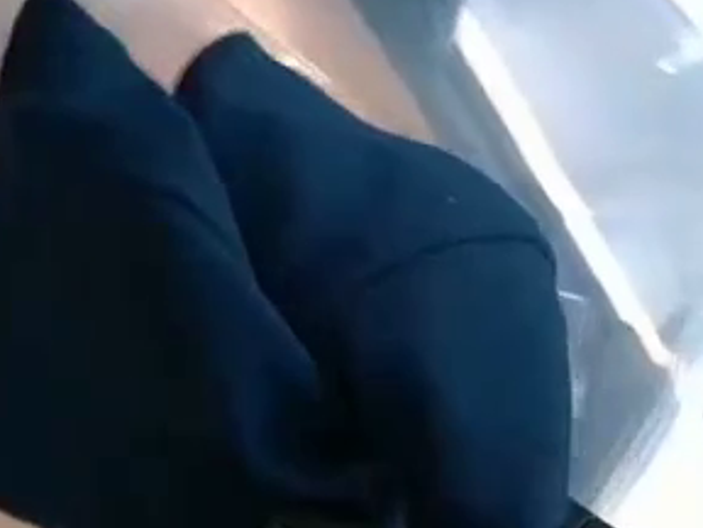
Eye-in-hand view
- Is the dark navy cloth at column 452, row 512 nearer than 58 millimeters to the camera or not?
= Nope.
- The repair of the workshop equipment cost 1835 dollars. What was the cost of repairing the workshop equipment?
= 1835 dollars
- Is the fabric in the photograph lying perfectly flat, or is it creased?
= It is creased.
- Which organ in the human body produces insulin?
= The pancreas
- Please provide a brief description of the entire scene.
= A large piece of dark navy fabric with visible folds and seams fills most of the view. Behind it is a pale tan or pinkish surface, and a bright, pale area with a white diagonal strip appears on the right. The image is somewhat blurred and tilted.
